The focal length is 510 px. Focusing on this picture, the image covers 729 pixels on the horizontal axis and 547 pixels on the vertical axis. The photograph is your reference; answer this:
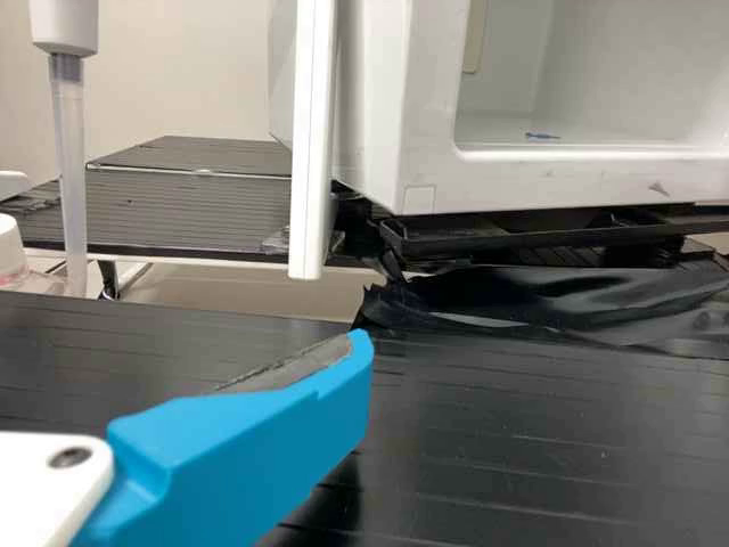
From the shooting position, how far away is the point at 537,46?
0.540 metres

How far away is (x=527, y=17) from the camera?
529 millimetres

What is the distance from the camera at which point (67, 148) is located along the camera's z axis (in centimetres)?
24.0

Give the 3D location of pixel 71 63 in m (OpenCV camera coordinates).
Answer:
(-0.132, -0.094, 0.232)

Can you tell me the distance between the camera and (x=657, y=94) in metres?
0.421

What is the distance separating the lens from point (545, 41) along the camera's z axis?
0.539 metres

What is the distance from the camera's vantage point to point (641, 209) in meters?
0.340

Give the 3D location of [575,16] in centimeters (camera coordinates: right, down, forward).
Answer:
(20.5, -24.8, 50.0)

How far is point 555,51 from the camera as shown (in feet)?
1.731

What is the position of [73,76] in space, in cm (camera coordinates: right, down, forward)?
(-13.2, -8.9, 23.4)

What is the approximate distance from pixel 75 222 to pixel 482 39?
0.441m

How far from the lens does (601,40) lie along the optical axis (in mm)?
471

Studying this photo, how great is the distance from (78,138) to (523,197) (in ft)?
0.751

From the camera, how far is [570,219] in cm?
32.0
